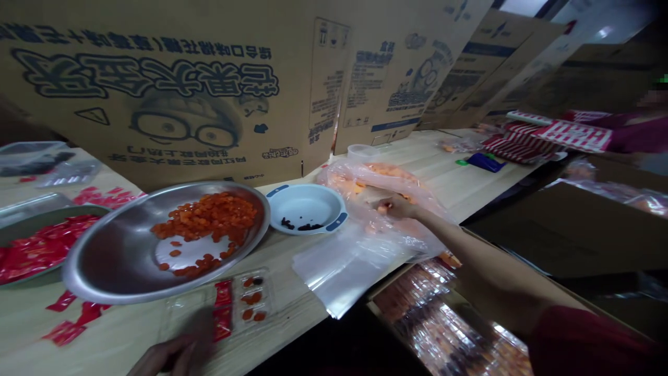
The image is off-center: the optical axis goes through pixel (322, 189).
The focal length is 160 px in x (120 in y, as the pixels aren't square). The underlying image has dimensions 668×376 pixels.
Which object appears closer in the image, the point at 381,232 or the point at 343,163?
the point at 381,232

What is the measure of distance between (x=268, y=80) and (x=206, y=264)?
563 mm

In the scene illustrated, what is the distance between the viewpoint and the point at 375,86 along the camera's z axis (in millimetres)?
677

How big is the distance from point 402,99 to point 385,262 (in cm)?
95.0

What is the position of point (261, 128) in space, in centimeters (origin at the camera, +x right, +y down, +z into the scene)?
(-16.1, -21.4, 43.6)

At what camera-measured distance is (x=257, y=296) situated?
1.133 ft

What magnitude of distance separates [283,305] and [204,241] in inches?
11.51

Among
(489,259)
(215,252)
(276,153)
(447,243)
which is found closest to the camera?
(489,259)

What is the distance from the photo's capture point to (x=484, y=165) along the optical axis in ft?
2.904

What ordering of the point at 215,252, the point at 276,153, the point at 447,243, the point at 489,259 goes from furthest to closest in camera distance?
the point at 276,153 → the point at 215,252 → the point at 447,243 → the point at 489,259

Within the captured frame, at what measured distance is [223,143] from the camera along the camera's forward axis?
17.08 inches

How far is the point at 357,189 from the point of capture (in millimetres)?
643

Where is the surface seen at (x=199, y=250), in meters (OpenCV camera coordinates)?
(-0.317, 0.208, 0.426)

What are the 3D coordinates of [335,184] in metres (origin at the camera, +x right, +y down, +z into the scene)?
(0.045, -0.020, 0.565)

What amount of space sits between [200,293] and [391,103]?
1.130 m

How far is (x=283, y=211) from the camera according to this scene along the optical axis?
52.7 cm

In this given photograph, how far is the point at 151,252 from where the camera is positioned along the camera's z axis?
0.405 m

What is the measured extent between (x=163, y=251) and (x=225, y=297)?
0.235 metres

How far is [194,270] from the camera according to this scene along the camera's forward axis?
367mm

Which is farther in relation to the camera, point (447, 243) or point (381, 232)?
point (381, 232)

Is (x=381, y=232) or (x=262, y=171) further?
(x=262, y=171)

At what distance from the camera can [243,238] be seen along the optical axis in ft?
1.482

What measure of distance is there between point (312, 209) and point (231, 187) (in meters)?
0.263
